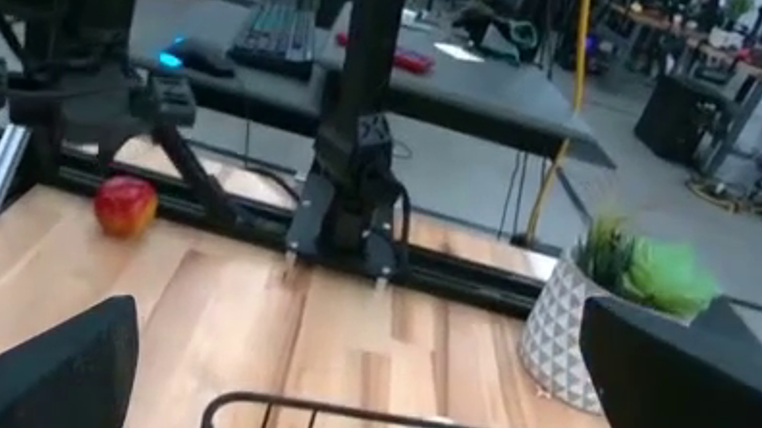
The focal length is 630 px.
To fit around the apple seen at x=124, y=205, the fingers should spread 6.3cm.
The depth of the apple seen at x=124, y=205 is 64.5cm.
